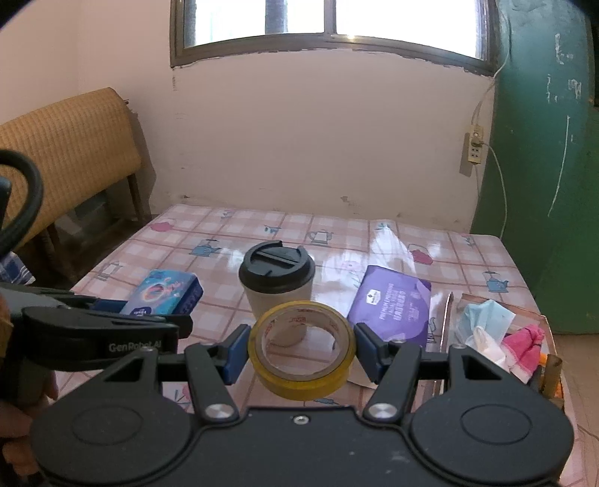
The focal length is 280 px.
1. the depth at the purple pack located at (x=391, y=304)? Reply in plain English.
Approximately 322 mm.
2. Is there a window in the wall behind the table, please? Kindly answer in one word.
Yes
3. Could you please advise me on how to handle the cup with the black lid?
Grip it gently around the body and keep it upright, so it isn't crushed or spilled.
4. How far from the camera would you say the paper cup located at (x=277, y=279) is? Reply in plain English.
I'd estimate 290 mm.
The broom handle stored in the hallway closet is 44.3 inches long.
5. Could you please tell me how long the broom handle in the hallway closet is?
44.3 inches
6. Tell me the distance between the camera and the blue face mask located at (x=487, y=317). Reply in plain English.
Around 297 mm.
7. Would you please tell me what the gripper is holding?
A roll of yellow tape
